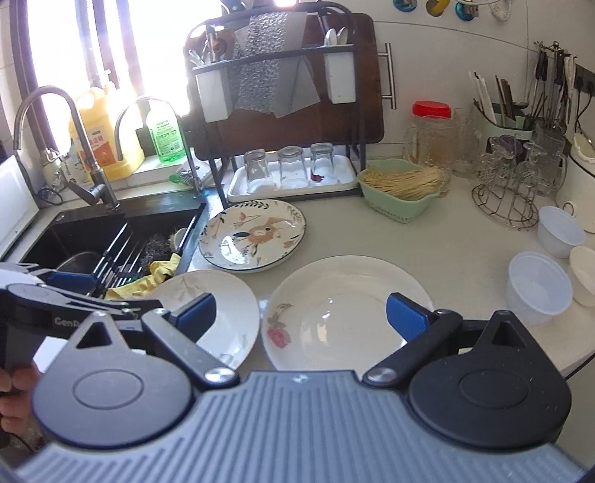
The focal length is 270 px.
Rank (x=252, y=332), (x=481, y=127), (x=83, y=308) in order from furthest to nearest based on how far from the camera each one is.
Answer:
(x=481, y=127) > (x=252, y=332) > (x=83, y=308)

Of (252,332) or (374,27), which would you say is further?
(374,27)

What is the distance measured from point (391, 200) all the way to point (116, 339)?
1.413 ft

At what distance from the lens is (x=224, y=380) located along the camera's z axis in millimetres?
52

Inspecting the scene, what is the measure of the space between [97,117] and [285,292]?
0.697m

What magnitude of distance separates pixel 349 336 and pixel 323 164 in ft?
1.207

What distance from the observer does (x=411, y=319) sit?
0.339 ft

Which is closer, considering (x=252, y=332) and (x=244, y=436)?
(x=244, y=436)

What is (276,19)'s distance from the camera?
34.6cm

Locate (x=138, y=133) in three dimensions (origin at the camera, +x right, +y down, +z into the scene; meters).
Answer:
(-0.516, -0.298, 0.727)

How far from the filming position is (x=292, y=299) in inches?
13.62

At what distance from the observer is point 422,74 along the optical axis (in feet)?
1.727

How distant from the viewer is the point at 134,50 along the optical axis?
0.578 metres

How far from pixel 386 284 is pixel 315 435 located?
33.0cm

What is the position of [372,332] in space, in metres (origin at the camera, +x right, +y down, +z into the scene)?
(0.086, 0.127, 0.308)

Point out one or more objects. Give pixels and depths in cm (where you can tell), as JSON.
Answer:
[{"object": "green basket", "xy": [401, 189], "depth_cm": 45.4}, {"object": "jar", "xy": [431, 133], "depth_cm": 49.8}, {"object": "pink rose", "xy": [279, 337], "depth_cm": 30.4}, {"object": "floral plate", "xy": [253, 234], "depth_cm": 48.0}, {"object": "dish rack", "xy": [290, 111], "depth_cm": 46.6}, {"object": "glass holder", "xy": [509, 185]}]

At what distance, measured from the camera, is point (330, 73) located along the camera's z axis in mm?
413

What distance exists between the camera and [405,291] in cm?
32.7
